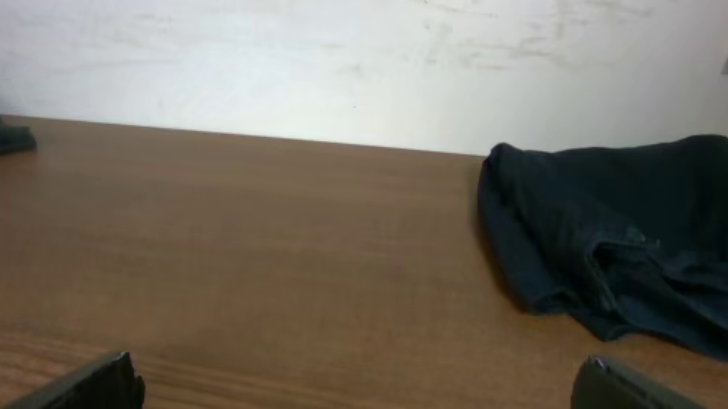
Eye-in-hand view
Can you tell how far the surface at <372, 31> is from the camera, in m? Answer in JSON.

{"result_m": 0.556}

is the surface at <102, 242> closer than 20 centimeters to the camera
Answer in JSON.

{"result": false}

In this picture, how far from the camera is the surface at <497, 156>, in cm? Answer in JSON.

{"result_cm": 50.6}

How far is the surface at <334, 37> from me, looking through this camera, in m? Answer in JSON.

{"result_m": 0.564}

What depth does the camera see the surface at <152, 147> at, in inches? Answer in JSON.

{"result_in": 23.3}

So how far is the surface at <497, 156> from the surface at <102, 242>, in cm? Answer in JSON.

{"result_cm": 39.4}

